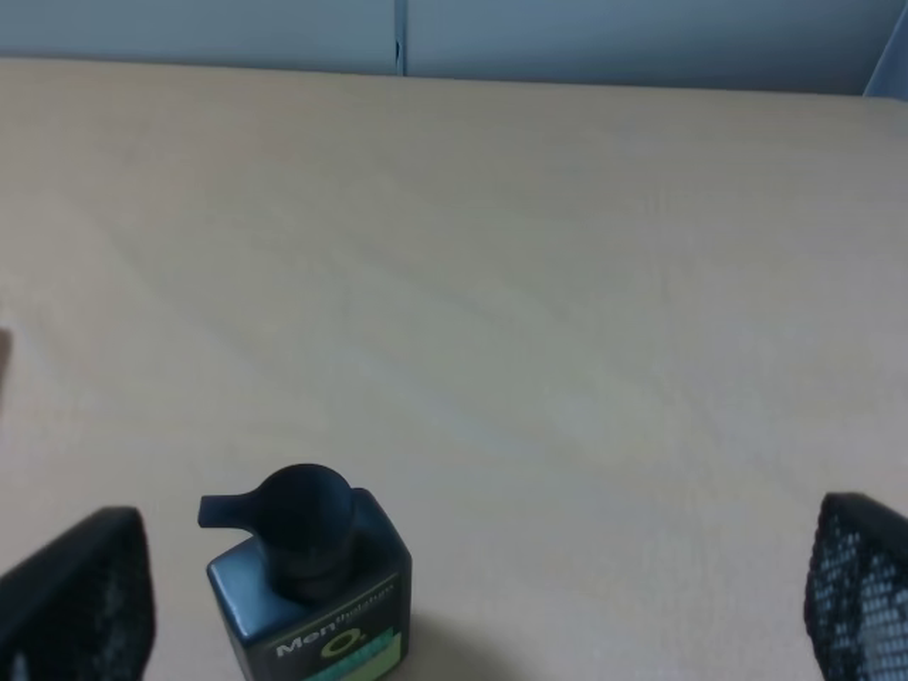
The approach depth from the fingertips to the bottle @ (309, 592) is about 13.1 centimetres.
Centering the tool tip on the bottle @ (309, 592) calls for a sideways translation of 4.6 centimetres to the left.
